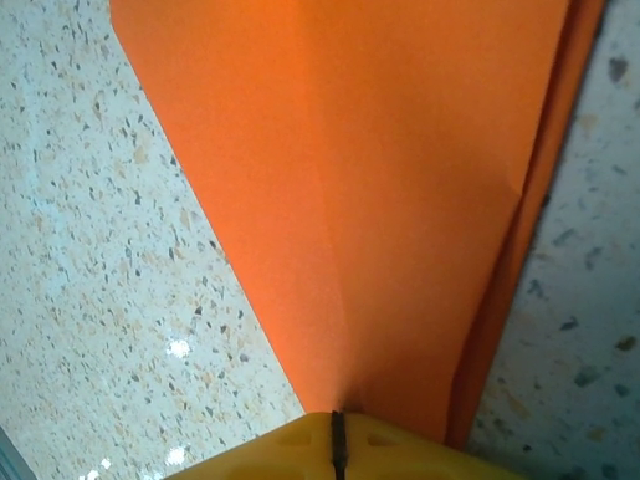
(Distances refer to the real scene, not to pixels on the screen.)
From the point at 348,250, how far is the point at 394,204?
0.041 ft

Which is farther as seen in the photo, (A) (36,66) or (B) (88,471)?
(B) (88,471)

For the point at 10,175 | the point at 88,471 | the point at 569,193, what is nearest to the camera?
the point at 569,193

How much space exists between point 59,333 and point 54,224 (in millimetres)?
46

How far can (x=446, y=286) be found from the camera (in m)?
0.069

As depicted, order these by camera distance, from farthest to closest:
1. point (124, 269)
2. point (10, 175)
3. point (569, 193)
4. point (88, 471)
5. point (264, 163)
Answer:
point (88, 471)
point (10, 175)
point (124, 269)
point (264, 163)
point (569, 193)

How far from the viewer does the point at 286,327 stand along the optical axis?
9.6 centimetres

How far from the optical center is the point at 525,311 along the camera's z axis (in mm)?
65

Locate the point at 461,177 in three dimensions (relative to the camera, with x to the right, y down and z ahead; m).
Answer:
(0.019, -0.008, 0.064)

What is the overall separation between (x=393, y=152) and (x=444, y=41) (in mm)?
16

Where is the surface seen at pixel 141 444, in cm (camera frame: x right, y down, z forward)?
(-5.9, 6.7, 15.8)

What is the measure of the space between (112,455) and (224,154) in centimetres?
13.8

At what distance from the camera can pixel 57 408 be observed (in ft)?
0.673

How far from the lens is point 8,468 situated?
0.969 feet

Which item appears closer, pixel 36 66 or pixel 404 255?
pixel 404 255

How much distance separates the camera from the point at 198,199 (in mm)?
105

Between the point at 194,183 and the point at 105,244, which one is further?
the point at 105,244

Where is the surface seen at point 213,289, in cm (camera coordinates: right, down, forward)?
(-2.4, 1.1, 11.1)

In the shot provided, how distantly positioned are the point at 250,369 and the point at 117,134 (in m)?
0.066

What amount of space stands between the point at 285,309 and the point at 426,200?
3.9 cm

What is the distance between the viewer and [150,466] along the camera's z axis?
15.7cm

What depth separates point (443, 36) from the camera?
61mm

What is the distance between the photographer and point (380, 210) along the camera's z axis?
0.074 meters
